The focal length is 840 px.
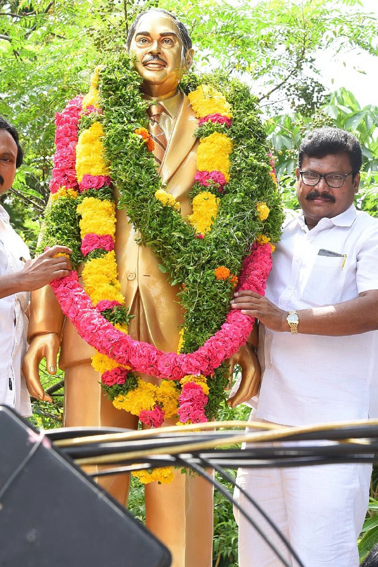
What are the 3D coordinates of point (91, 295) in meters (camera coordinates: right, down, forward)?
(-0.43, 0.06, 3.73)

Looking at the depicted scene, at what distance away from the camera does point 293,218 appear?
4.42 metres

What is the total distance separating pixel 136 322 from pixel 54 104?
11.7ft

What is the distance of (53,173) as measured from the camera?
13.1 ft

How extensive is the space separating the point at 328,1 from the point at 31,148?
336 centimetres

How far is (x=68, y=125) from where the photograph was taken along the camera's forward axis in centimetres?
402

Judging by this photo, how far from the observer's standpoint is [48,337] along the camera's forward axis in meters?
3.83

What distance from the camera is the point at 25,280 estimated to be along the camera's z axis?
3660mm

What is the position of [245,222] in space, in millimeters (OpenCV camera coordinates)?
(256, -274, 3774)

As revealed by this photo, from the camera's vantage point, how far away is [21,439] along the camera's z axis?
1.42 meters

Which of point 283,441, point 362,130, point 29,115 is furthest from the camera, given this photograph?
point 362,130

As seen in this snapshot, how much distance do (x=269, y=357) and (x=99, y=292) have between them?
0.95 meters

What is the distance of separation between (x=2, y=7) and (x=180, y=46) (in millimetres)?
8985

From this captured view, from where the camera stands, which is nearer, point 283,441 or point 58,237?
point 283,441

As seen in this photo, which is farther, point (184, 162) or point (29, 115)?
point (29, 115)

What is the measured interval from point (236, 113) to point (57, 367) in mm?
1523

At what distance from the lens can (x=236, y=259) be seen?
3725 millimetres

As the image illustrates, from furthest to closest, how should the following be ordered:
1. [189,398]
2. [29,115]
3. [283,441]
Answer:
1. [29,115]
2. [189,398]
3. [283,441]

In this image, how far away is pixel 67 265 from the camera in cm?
377

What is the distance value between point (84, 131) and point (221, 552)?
333cm

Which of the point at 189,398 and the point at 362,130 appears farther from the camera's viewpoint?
the point at 362,130

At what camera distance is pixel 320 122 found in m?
5.60

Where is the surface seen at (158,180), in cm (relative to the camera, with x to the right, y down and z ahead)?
(-14, -47, 382)
